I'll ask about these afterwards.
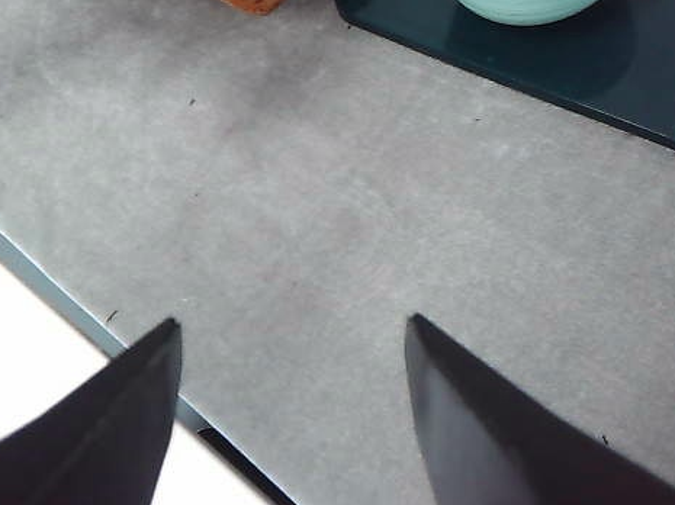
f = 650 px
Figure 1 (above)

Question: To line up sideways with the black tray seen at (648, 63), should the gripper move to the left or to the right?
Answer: right

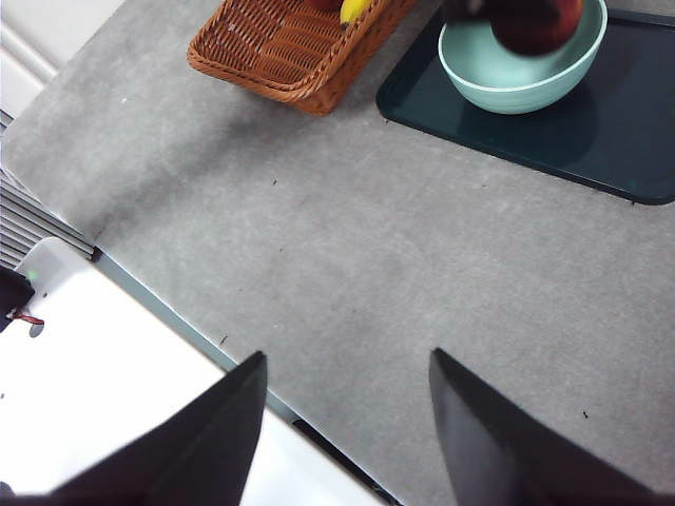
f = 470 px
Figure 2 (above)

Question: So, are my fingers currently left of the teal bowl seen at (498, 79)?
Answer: yes

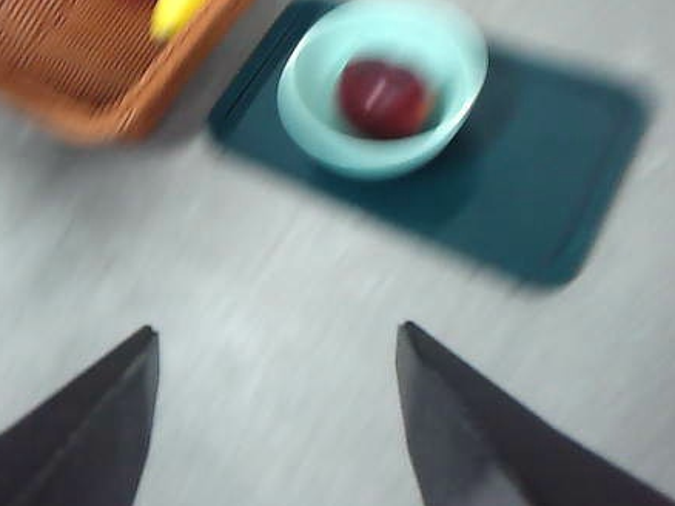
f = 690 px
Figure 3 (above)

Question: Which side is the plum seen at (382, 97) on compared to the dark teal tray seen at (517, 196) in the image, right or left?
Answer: left

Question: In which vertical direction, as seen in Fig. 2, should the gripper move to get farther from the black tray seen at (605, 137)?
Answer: down

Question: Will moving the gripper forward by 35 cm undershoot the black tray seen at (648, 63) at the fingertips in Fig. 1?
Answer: no

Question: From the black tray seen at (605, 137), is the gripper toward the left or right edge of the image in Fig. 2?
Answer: left

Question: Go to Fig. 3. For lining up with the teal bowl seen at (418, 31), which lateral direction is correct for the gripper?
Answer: right

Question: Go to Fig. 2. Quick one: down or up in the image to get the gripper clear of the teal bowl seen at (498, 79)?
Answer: down

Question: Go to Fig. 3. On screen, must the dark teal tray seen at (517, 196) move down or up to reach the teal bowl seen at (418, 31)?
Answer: up

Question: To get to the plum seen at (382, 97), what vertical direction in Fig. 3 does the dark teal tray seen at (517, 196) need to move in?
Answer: up

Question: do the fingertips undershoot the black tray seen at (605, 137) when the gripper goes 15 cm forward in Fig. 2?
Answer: yes

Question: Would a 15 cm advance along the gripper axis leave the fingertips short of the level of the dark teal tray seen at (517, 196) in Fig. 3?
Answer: yes

